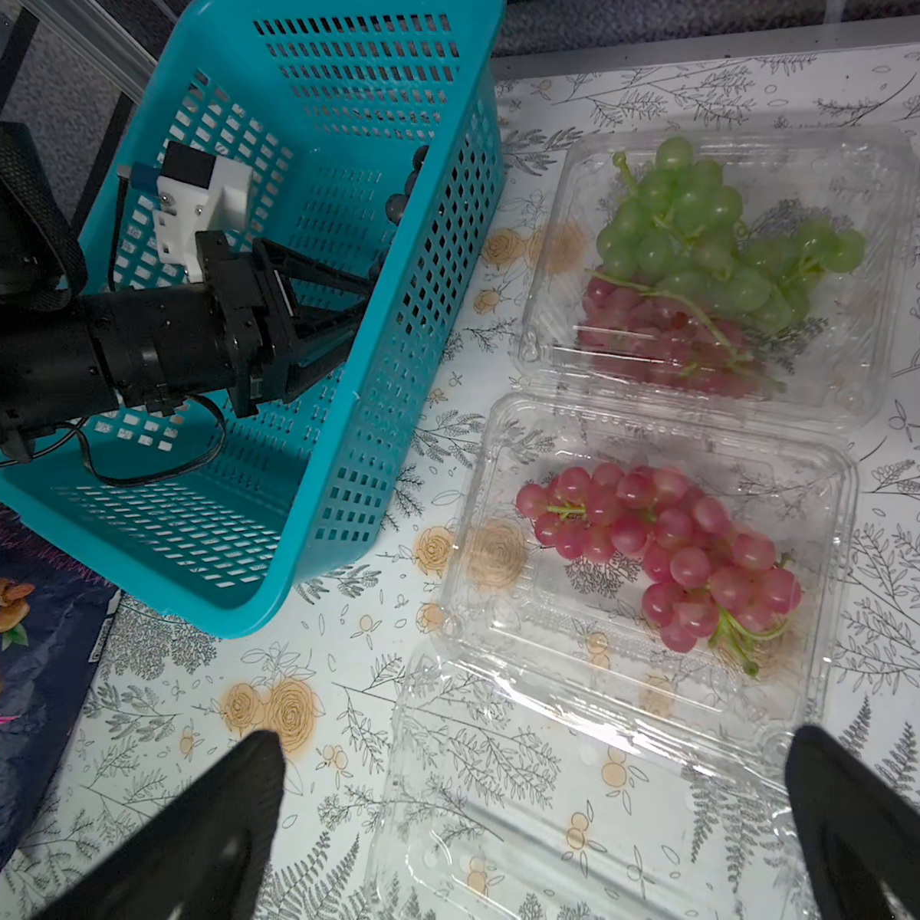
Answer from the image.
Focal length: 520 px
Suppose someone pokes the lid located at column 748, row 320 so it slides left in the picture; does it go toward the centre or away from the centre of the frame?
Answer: toward the centre
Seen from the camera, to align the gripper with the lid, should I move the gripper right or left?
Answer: right
